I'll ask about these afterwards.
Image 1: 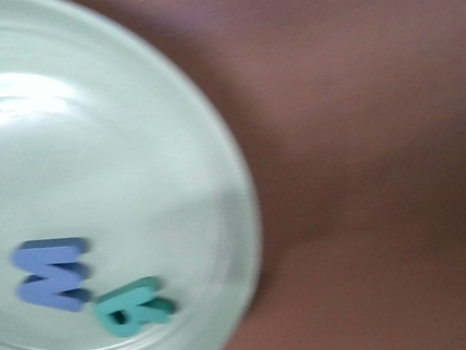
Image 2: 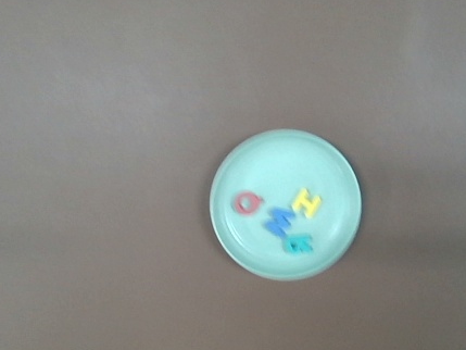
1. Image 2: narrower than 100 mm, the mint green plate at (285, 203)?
no
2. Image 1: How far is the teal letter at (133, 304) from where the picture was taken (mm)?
About 208 mm.
